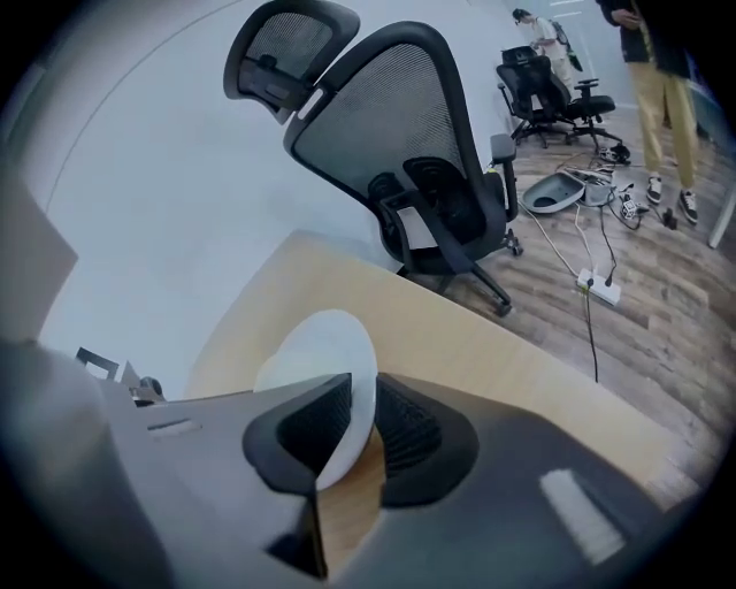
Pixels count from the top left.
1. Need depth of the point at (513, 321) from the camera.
60.7 cm
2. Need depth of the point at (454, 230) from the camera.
44.8 cm
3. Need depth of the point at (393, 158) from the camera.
37.5 cm
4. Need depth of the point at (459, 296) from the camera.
80.5 cm
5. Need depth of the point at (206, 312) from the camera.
70.5 cm
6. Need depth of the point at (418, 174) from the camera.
39.3 cm
